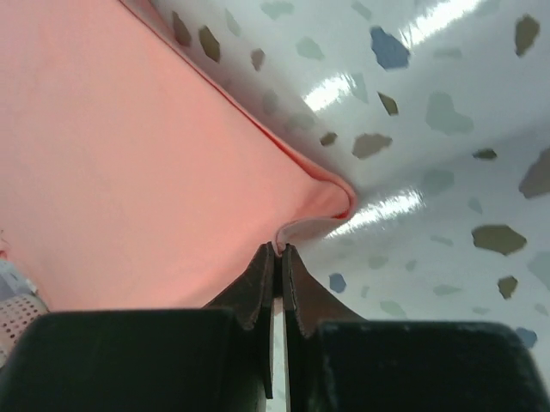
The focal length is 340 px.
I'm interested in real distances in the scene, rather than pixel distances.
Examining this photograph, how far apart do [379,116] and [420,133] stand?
21 millimetres

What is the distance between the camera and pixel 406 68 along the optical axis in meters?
0.145

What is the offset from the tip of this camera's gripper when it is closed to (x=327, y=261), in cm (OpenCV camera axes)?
(3.0, 1.4, 6.5)

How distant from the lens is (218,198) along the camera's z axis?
23.4cm

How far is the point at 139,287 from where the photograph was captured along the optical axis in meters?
0.366

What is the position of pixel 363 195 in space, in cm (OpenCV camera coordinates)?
(4.4, -0.9, 18.2)

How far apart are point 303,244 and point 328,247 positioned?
1.7cm

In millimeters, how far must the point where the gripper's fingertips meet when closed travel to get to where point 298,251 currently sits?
74

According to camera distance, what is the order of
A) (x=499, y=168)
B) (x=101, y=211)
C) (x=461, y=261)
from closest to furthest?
(x=499, y=168) < (x=461, y=261) < (x=101, y=211)

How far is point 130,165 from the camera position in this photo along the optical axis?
0.904 feet

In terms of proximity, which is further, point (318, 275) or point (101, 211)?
point (101, 211)

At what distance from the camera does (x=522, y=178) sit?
0.139 meters

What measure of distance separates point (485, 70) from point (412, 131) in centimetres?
3.6

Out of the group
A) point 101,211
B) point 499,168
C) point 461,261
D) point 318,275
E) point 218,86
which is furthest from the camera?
point 101,211

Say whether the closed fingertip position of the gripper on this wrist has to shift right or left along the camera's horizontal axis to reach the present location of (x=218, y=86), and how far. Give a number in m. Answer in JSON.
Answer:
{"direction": "left", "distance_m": 0.036}

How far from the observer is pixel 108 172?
0.300 meters

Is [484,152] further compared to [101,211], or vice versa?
[101,211]

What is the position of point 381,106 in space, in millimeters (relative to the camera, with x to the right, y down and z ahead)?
(47, -49, 157)

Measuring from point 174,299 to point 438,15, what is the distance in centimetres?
30.8

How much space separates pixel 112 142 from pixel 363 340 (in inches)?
11.55

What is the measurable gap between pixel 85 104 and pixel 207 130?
0.448 ft

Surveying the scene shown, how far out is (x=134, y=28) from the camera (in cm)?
21.2

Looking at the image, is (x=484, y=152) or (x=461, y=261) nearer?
(x=484, y=152)

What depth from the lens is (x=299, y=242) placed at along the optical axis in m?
0.215

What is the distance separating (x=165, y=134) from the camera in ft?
0.773

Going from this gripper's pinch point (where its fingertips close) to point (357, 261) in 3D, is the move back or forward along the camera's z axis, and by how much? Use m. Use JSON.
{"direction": "forward", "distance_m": 0.053}

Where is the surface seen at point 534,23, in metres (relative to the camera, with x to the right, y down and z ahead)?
(0.089, -0.066, 0.118)
